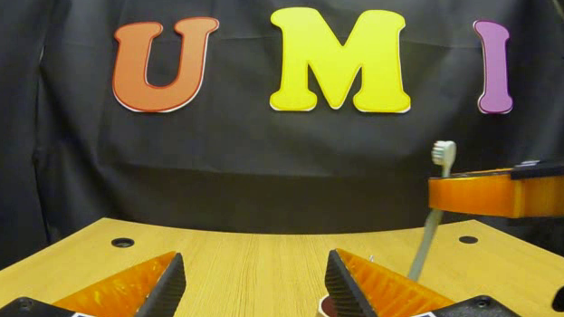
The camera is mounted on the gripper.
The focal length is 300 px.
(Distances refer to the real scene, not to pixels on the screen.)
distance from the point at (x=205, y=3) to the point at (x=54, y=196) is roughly 0.73 m
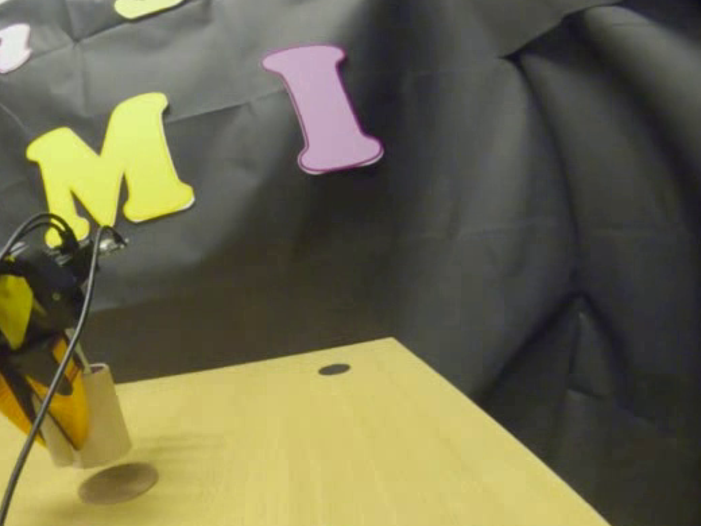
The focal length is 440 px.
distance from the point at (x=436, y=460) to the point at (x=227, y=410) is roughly 0.31 m
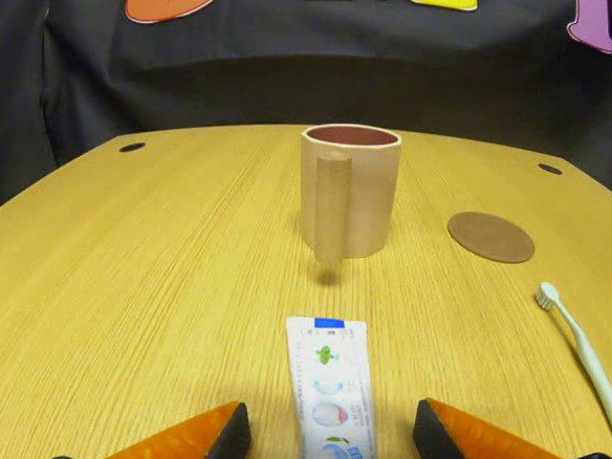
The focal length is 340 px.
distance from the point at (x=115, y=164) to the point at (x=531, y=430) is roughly 0.62 m
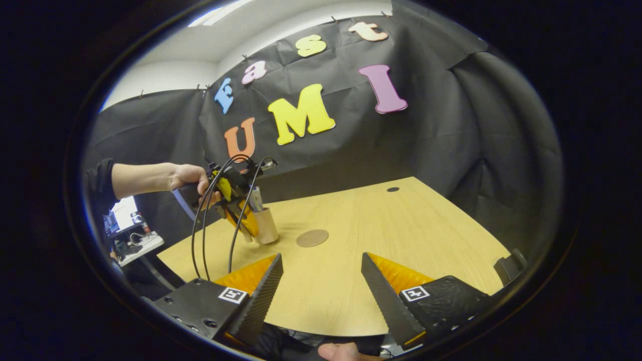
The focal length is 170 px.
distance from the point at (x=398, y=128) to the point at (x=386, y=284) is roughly 0.72 m
